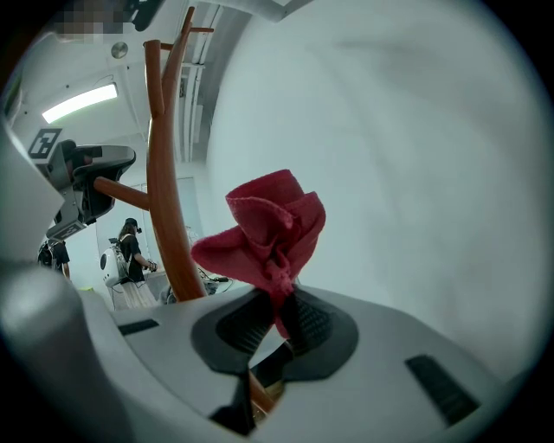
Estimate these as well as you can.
- i need the depth for the red cloth seen at (273,229)
In cm, please. Round it. Use a full sentence.
- The z-distance from the camera to the red cloth seen at (273,229) is 10 centimetres.
- Say whether the spot at pixel (334,275) sits closer to the lens than the spot at pixel (276,275) does. Reply YES or NO.
- NO.
- what depth is the spot at pixel (335,158) at
In cm, please. Round it. Use a full sentence.
- The spot at pixel (335,158) appears at a camera distance of 33 centimetres.
- The spot at pixel (267,272) is how far from the camera in cm? Round it. Use a full sentence.
- The camera sees the spot at pixel (267,272) at a depth of 10 centimetres.
- How far into the scene is the spot at pixel (293,234), counting from the camera in cm? Round it. Use a full sentence.
- The depth at the spot at pixel (293,234) is 10 centimetres.
- If I'm looking through this camera, how far away is the spot at pixel (321,277) in cm? Round it. Use a full sentence.
- The z-distance from the camera to the spot at pixel (321,277) is 45 centimetres.
- Please report the distance between the lens and the spot at pixel (359,176). In cm, please. Round it. Use a full sentence.
- The z-distance from the camera to the spot at pixel (359,176) is 29 centimetres.
